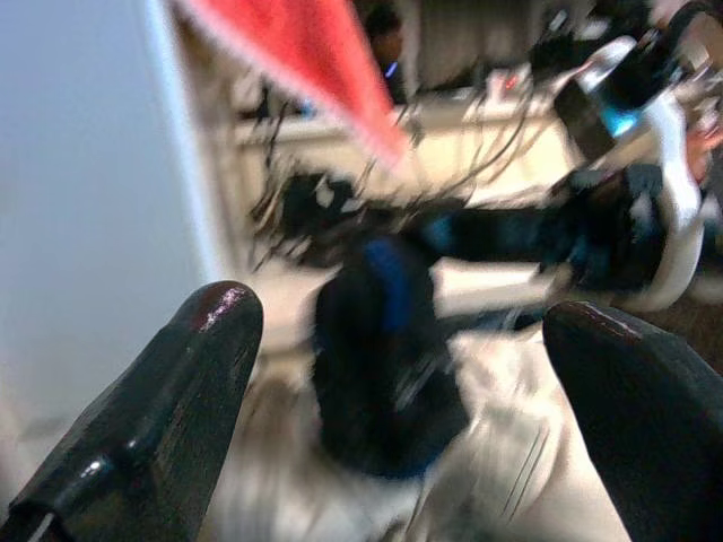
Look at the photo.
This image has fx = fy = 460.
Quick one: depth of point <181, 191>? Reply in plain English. Depth: 26.7 centimeters.
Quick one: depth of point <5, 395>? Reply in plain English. Depth: 26.7 centimeters.
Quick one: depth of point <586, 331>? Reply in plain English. Depth: 8.8 centimeters.
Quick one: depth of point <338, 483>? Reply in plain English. Depth: 25.4 centimeters.
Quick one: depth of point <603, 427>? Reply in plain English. Depth: 8.1 centimeters.
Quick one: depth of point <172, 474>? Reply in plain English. Depth: 6.1 centimeters.
